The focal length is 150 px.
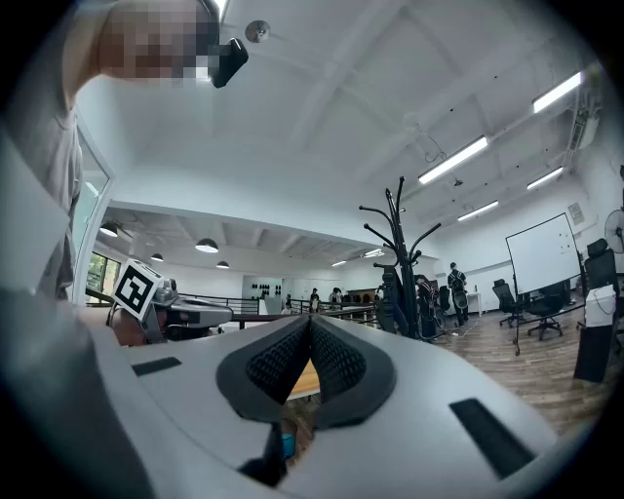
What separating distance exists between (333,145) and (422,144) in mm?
1679

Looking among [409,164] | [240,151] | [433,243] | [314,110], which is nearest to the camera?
[314,110]

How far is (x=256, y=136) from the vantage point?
2.080m

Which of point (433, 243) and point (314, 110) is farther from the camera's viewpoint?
point (433, 243)

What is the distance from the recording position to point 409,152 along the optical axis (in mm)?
2232

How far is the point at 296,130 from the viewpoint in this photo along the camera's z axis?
80.27 inches

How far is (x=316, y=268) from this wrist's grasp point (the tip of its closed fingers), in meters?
6.380

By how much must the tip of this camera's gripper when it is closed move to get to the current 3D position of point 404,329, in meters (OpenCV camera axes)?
(0.367, 0.275, 0.375)

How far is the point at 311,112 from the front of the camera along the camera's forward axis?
1759 millimetres

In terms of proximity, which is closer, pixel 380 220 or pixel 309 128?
pixel 309 128

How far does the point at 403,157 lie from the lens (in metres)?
2.367

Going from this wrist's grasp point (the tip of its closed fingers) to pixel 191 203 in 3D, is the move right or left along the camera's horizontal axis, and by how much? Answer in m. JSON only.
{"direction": "left", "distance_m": 1.536}

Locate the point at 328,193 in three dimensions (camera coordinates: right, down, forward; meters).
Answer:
(0.283, -0.988, 2.620)

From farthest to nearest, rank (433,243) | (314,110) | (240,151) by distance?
(433,243)
(240,151)
(314,110)

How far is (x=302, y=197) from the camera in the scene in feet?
7.691

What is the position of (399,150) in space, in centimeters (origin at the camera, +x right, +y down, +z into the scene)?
(163.0, -181.8, 225.0)

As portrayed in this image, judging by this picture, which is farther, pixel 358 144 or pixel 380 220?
pixel 380 220

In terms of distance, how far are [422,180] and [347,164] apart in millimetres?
1454

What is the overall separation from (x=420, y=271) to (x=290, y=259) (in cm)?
521.2

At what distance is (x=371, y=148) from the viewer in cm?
232.2

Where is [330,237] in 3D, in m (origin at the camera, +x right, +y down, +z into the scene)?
(0.285, -0.158, 2.410)

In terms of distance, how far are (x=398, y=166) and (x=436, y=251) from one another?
3.504m

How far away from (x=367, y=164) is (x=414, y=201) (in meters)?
1.896

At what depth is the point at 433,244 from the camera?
4263mm

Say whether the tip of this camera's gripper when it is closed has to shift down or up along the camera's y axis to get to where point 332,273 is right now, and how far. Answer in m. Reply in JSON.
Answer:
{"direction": "down", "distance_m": 1.119}

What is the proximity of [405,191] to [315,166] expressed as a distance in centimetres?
229.9

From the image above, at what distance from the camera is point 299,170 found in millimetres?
2521
